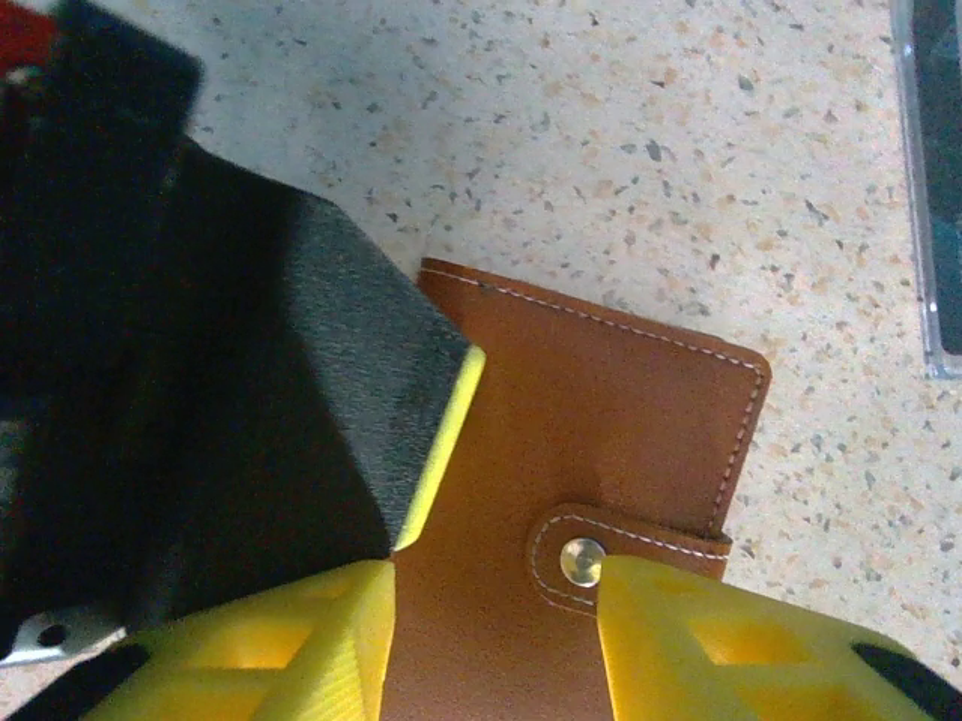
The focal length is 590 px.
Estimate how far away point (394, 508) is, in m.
0.089
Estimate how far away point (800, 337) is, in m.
0.137
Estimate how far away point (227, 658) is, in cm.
7.0
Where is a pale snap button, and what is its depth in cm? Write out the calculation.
Pixel: (582, 555)
Endpoints: (575, 583), (587, 538)
Span in the image = √((587 − 575)² + (583 − 538)²) = 47 px
True span ≈ 1.0 cm
Depth = focal length × true span ÷ span in the image = 590 × 1.0 ÷ 47 = 12.6 cm
